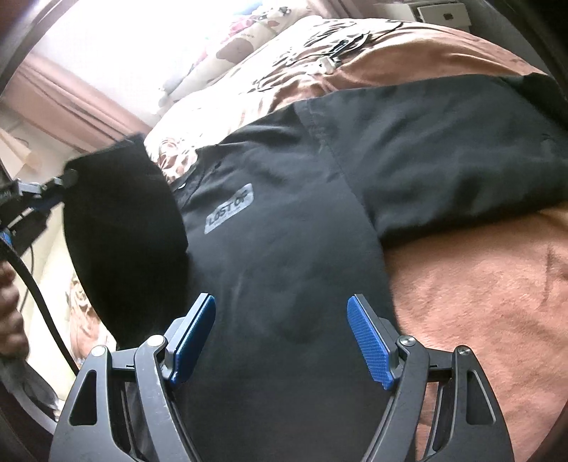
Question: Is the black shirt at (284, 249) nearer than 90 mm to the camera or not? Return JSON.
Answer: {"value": false}

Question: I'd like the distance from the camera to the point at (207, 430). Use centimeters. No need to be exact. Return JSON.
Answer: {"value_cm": 14}

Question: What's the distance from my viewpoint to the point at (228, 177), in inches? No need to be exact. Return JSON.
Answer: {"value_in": 13}

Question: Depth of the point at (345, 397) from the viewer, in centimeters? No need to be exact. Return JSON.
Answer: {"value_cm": 11}

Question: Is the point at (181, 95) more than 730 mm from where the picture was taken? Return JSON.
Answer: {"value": true}

